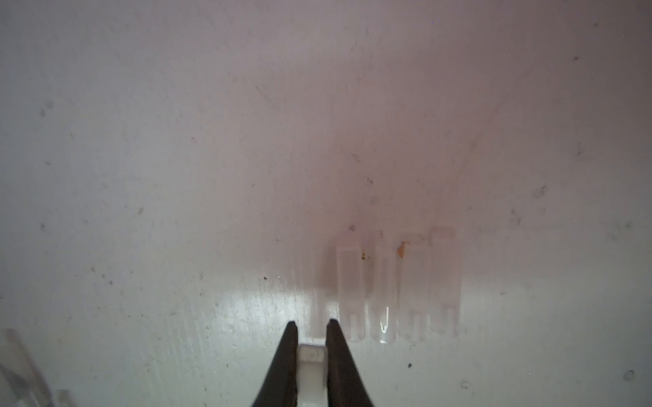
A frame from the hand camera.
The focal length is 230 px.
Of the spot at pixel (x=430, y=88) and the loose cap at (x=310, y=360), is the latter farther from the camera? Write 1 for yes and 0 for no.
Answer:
0
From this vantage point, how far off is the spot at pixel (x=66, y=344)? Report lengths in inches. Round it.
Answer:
About 5 in.
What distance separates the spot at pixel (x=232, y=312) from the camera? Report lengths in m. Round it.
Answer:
About 0.12 m.
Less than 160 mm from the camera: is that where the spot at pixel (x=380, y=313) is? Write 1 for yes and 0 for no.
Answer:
1
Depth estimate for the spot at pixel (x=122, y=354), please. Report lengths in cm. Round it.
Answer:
About 13 cm.
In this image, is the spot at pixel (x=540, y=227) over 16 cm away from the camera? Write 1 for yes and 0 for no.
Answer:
0
